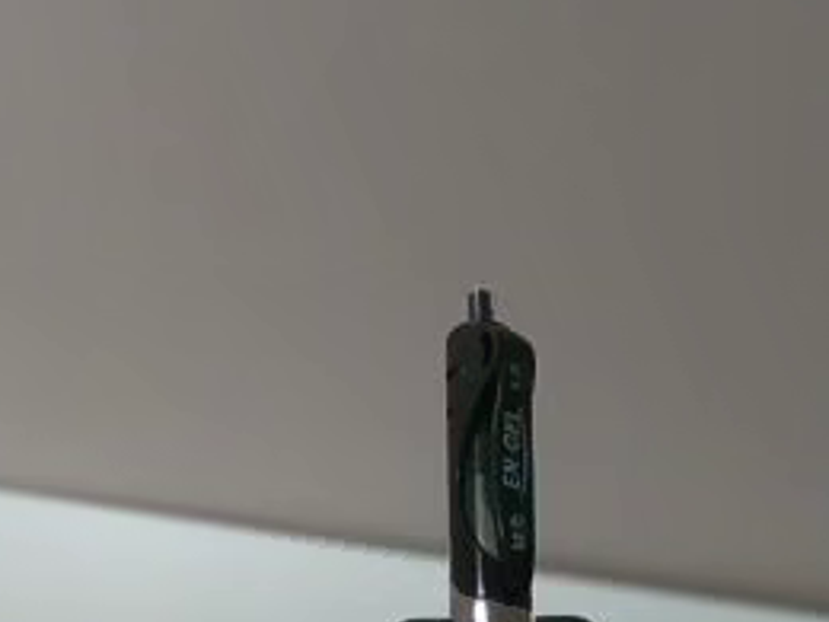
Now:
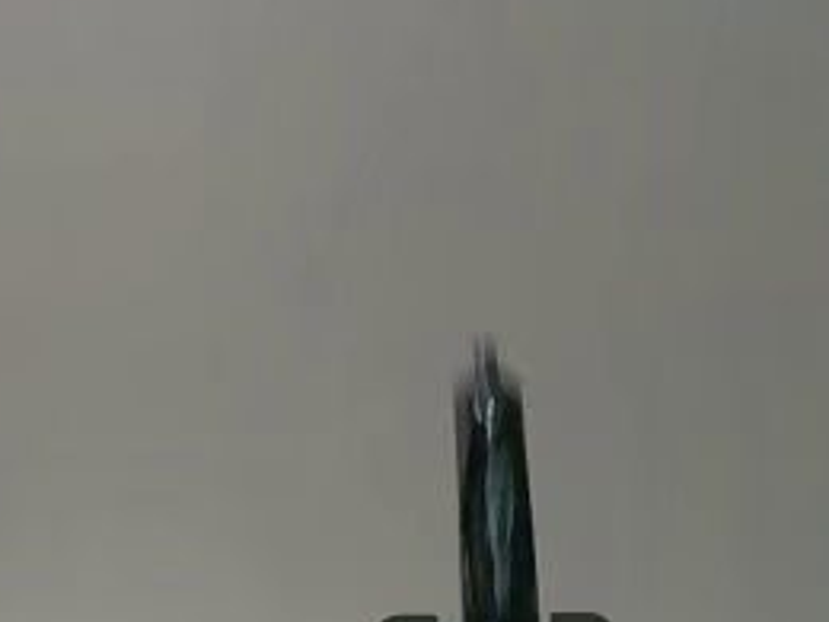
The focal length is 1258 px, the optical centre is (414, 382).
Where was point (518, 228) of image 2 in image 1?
[197, 73]
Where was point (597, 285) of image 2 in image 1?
[267, 119]
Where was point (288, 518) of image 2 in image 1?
[75, 328]
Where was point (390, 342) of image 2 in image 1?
[121, 175]
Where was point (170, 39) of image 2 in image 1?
out of view
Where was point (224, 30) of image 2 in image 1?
out of view
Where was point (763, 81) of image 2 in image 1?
out of view
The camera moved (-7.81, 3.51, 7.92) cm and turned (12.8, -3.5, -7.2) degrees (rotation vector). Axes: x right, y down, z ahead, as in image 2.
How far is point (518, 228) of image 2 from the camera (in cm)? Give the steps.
In image 1: (197, 73)
Lens distortion: small
Without the rotation = (197, 73) rotated by (-12.8, 3.5, 7.2) degrees = (302, 342)
Disparity in x = 302 - 518 = -216 px
Pixels from centre = 302 - 414 = -112 px
Depth = (focal length * move right - pixels from centre * move ahead) / disparity = (1258 * (-7.81) - (-112) * 7.92) / (-216) = (-9824.98 - (-887.04)) / (-216) = -8937.94 / (-216) = 41.4 cm
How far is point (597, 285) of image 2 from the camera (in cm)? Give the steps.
In image 1: (267, 119)
Lens distortion: small
Without the rotation = (267, 119) rotated by (-12.8, 3.5, 7.2) degrees = (363, 393)
Disparity in x = 363 - 597 = -234 px
Pixels from centre = 363 - 414 = -51 px
Depth = (focal length * move right - pixels from centre * move ahead) / disparity = (1258 * (-7.81) - (-51) * 7.92) / (-234) = (-9824.98 - (-403.92)) / (-234) = -9421.06 / (-234) = 40.3 cm
